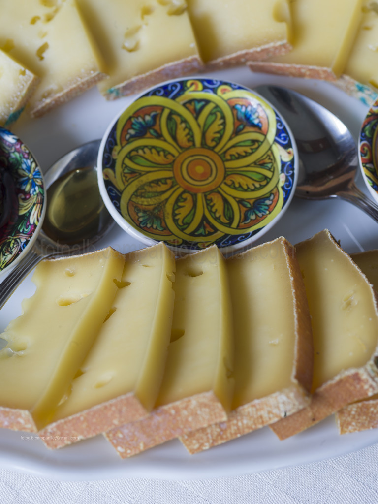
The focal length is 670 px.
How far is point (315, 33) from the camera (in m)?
0.30
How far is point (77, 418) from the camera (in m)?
0.22
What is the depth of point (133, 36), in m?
0.30
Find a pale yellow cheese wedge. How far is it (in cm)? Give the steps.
Position in the image: (265, 343)
Endpoints: (248, 431), (283, 239)
Size in the image = √((283 − 248)² + (431 − 239)²) = 195 px
True size ≈ 6.8 cm
Depth = focal length × true size ÷ size in the image = 670 × 6.8 ÷ 195 = 23.4 cm
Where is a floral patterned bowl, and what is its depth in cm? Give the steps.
Position in the image: (197, 166)
Endpoints: (98, 169), (296, 163)
Size in the image = √((296 − 98)² + (169 − 163)²) = 198 px
True size ≈ 8.6 cm
Depth = focal length × true size ÷ size in the image = 670 × 8.6 ÷ 198 = 29.1 cm
